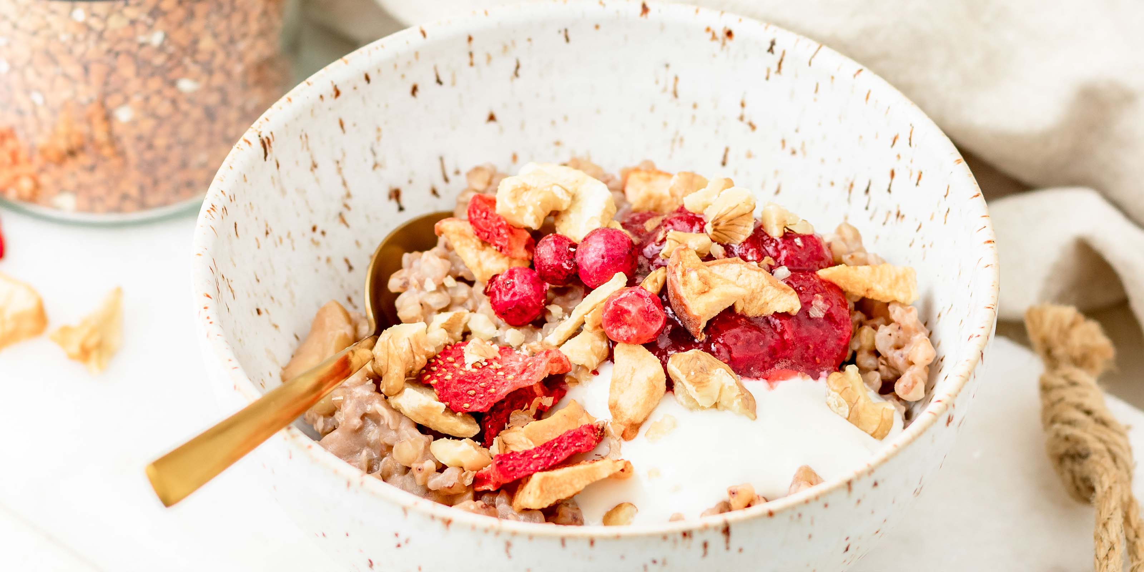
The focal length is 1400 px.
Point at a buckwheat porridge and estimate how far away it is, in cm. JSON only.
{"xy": [626, 351], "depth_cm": 27.0}
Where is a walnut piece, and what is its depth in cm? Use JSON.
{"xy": [566, 482], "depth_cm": 24.9}
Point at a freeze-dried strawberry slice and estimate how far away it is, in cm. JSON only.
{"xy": [486, 375], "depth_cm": 27.1}
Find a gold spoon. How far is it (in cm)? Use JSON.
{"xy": [295, 390], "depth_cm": 24.7}
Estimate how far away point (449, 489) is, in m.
0.258
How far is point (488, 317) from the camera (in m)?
0.289
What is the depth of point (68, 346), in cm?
33.9
